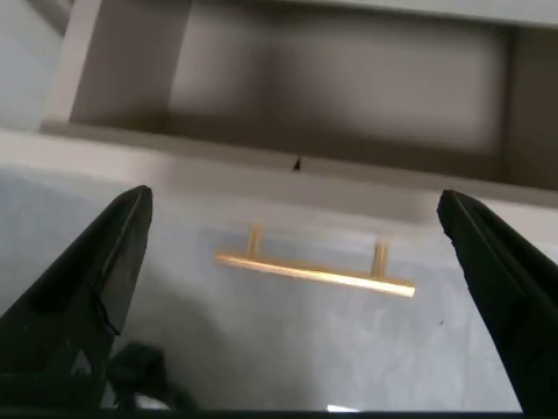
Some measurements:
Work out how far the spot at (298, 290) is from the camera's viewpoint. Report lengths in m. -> 0.705 m.
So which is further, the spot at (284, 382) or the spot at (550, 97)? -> The spot at (284, 382).
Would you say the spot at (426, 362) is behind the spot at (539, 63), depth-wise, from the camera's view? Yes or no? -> Yes.
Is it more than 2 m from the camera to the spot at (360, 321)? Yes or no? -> No.
